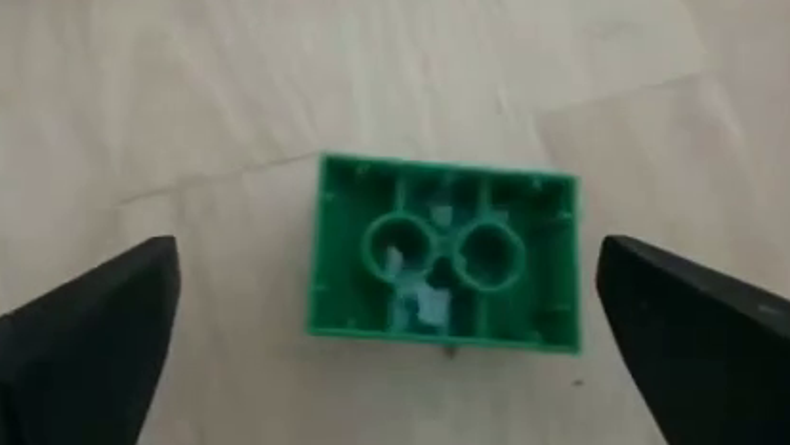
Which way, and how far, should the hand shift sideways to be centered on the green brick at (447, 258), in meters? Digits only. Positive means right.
+0.011
